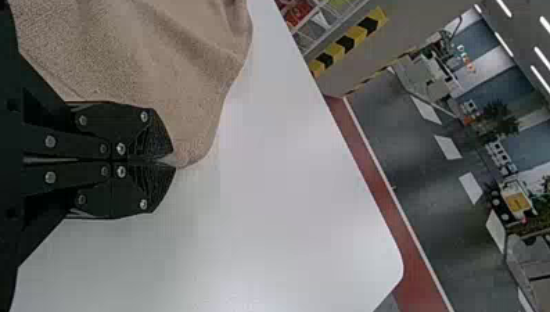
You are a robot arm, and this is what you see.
nearer of the surface at (x=329, y=82) and the surface at (x=326, y=286): surface at (x=326, y=286)
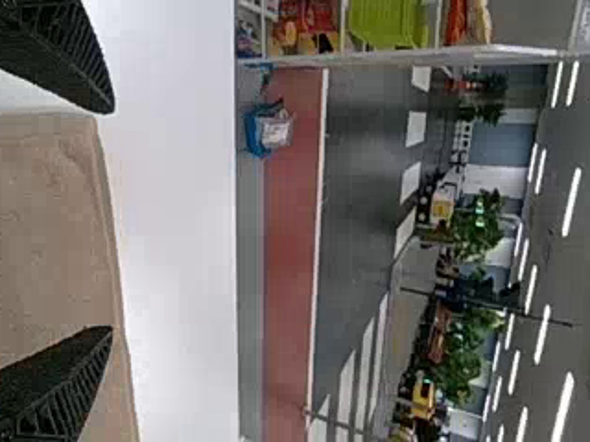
nearer of the surface at (x=343, y=144) and the surface at (x=517, y=166): surface at (x=343, y=144)
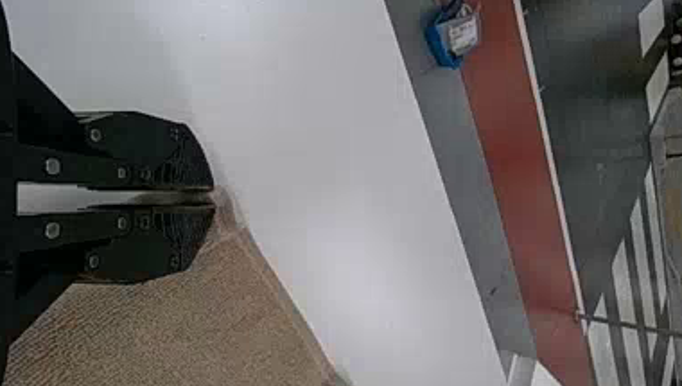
nearer of the surface at (x=524, y=83) and the surface at (x=236, y=368): surface at (x=236, y=368)
